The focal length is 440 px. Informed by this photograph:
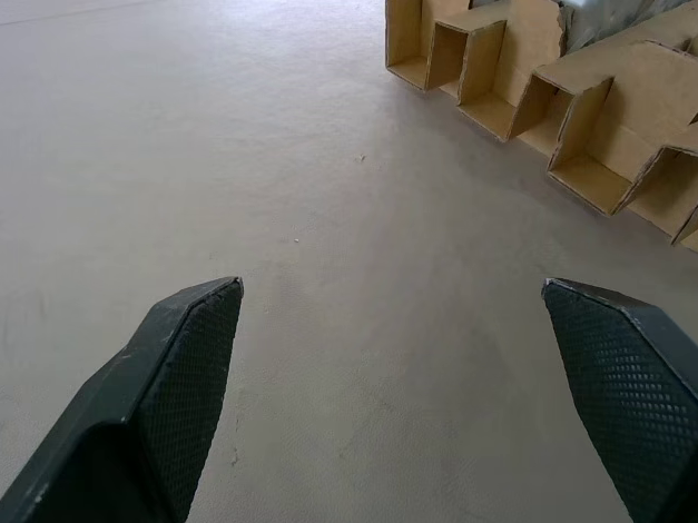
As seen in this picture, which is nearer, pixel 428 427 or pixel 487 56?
pixel 428 427

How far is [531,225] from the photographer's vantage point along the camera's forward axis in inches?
5.54

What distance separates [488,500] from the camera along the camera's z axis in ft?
0.307

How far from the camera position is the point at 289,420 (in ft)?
0.345

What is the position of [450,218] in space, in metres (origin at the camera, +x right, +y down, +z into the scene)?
(0.033, -0.014, 0.142)

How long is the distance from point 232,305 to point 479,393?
0.208 feet

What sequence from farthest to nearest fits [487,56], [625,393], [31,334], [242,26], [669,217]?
[242,26], [487,56], [669,217], [31,334], [625,393]

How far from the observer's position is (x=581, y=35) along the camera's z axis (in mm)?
144

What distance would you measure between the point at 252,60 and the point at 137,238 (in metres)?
0.110

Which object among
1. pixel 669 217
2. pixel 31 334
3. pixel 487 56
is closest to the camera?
pixel 31 334

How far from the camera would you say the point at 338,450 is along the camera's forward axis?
101 millimetres

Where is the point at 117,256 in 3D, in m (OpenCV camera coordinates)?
(-0.070, -0.001, 0.133)

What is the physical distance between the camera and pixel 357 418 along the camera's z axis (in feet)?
0.345

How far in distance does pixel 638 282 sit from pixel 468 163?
0.068 metres

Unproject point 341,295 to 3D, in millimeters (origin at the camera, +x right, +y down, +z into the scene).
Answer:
(-2, 10, 126)

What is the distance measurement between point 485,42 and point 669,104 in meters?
0.062

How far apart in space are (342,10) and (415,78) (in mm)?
80

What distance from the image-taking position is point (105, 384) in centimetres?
6.0

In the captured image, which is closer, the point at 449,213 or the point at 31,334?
the point at 31,334

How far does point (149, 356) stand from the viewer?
2.53 inches

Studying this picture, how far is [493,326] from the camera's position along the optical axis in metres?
0.119

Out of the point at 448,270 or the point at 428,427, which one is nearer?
the point at 428,427

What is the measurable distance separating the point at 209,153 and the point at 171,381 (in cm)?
11.7
